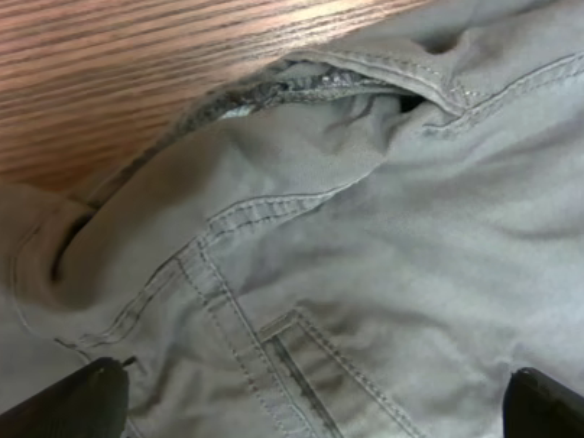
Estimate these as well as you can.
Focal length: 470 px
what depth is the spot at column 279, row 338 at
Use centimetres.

19.3 cm

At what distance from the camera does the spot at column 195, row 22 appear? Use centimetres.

16.8 cm

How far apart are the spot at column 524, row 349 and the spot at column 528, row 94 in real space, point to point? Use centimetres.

11.3 cm

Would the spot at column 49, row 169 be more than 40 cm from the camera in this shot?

no

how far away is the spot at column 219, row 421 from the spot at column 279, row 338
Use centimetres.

4.2 cm

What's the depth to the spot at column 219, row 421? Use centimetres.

19.5 cm

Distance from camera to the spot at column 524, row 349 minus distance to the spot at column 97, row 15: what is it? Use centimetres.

4.5 cm

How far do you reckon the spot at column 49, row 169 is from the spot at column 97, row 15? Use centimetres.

5.6 cm

